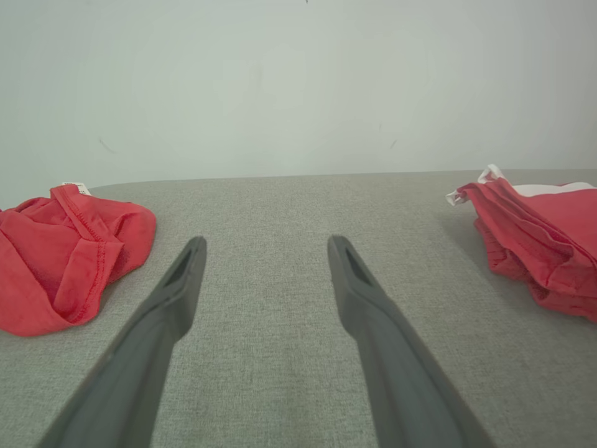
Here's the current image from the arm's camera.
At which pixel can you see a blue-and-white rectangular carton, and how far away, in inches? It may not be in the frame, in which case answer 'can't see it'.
can't see it
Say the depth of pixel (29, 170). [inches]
22.5
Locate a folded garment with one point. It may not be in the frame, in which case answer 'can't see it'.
(568, 242)
